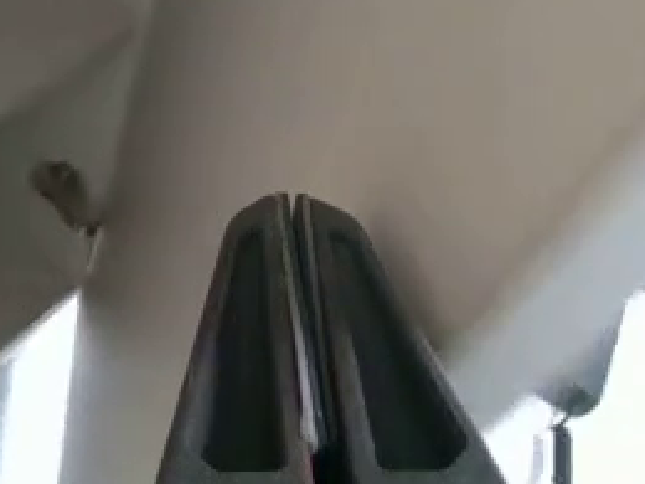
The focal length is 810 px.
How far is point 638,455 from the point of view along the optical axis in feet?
3.408

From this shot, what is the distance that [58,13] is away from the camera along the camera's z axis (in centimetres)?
47.0

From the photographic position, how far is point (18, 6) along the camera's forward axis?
45.7 cm

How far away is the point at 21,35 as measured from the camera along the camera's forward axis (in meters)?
0.445
